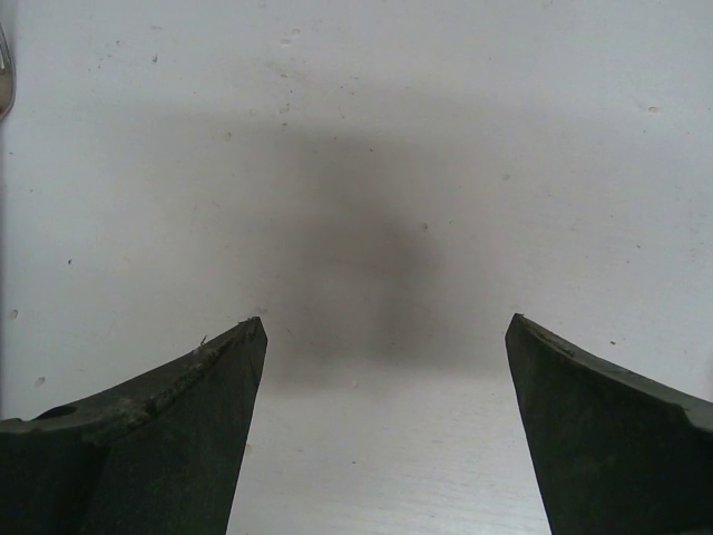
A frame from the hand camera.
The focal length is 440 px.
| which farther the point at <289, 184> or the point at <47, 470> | The point at <289, 184>. |
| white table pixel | <357, 167> |
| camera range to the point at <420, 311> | 195 millimetres. |
